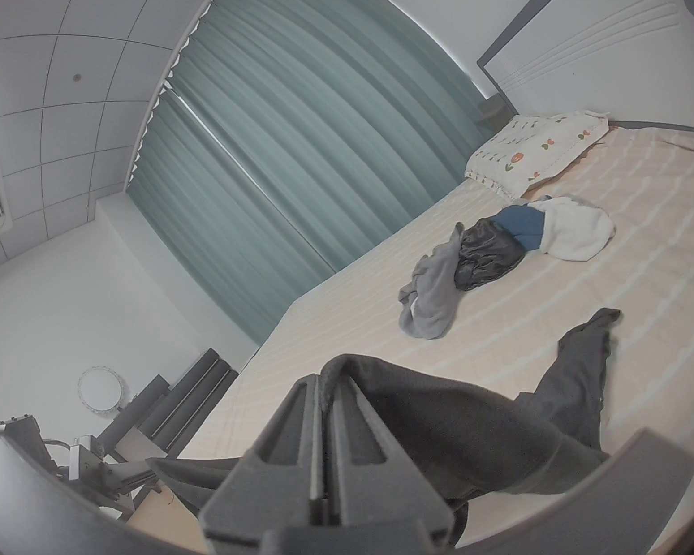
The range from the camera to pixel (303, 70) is one hundred twenty-four centimetres.
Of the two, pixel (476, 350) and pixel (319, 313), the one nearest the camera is pixel (476, 350).
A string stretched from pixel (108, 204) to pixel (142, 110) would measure one hundred twenty-nine centimetres.
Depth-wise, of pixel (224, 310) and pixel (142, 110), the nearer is pixel (142, 110).
